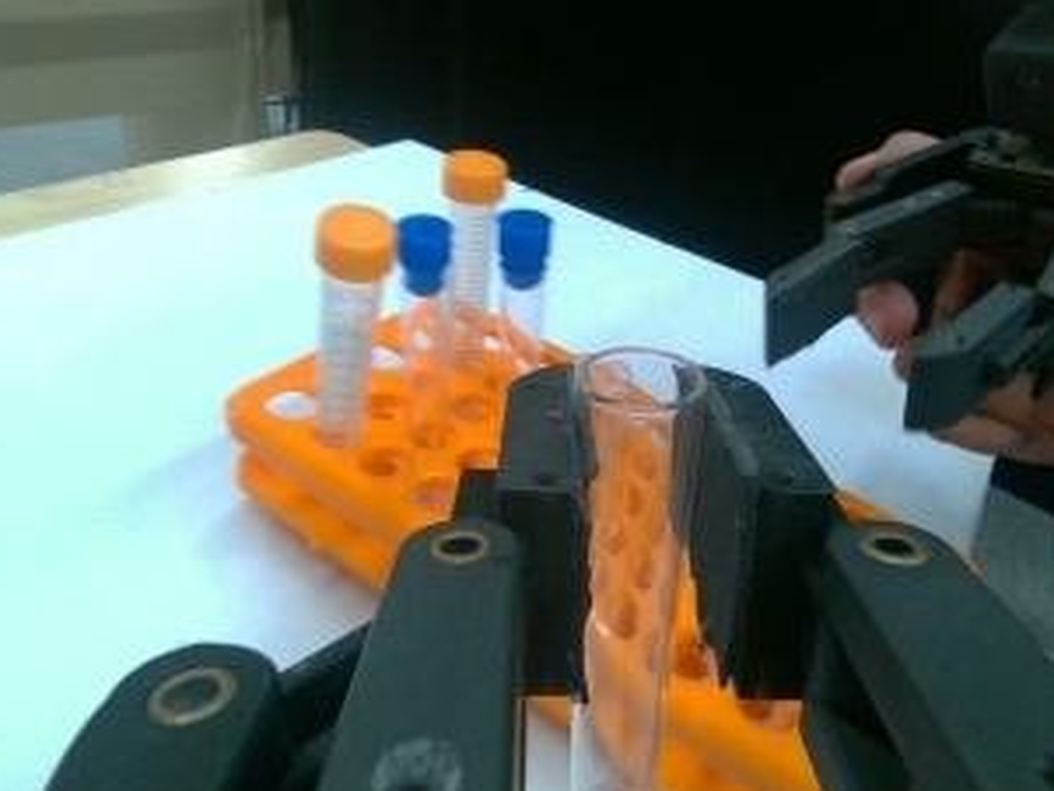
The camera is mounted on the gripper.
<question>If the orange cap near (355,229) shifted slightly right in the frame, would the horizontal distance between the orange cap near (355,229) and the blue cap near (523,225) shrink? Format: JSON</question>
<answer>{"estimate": "yes"}</answer>
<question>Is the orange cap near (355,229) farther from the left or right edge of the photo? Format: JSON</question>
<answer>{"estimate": "right"}</answer>
